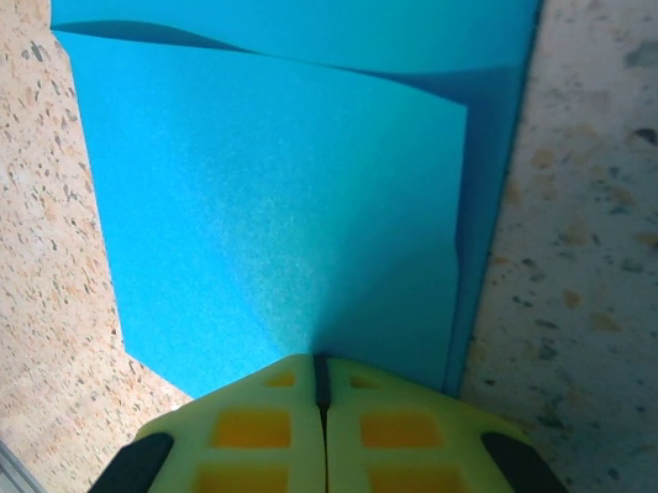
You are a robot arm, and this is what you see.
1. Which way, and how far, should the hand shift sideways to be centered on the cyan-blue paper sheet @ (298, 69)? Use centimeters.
left 0.5 centimetres
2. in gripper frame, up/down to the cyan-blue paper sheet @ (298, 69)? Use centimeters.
up 5.8 centimetres
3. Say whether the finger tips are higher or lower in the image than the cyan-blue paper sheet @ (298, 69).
lower
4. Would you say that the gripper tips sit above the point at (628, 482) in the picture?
yes
